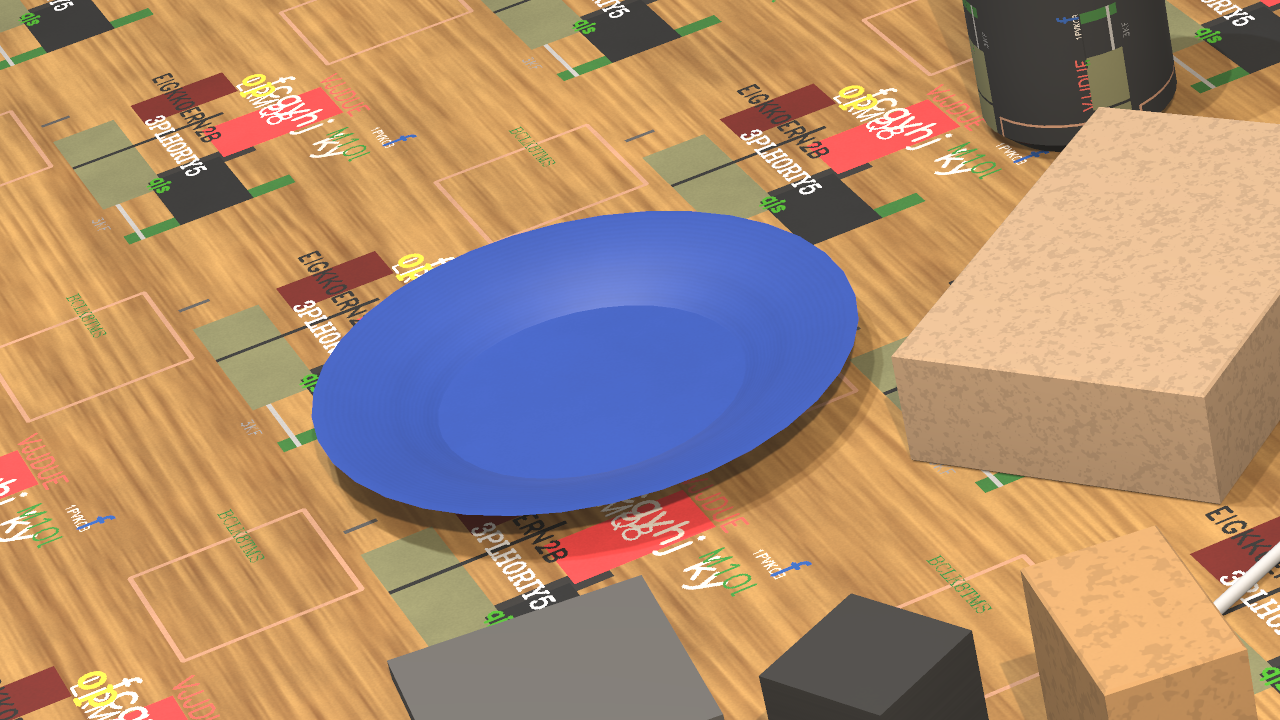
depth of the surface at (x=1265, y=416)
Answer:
1.31 metres
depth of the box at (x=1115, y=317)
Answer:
1.32 metres
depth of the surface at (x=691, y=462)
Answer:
1.34 metres
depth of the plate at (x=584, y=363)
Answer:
1.42 metres
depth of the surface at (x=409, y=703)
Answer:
1.28 metres
